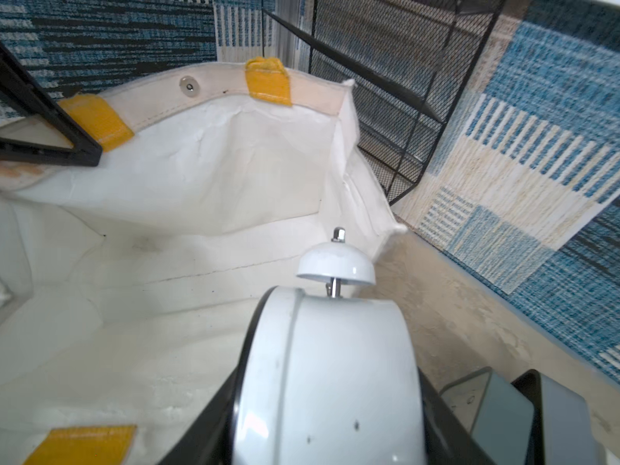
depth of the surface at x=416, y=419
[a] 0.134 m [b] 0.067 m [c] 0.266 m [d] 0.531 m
b
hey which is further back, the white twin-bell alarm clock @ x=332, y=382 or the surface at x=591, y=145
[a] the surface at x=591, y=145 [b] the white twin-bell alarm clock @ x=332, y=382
a
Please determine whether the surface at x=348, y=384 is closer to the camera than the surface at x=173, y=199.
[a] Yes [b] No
a
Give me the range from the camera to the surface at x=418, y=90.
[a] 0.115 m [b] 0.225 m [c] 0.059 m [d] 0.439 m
d
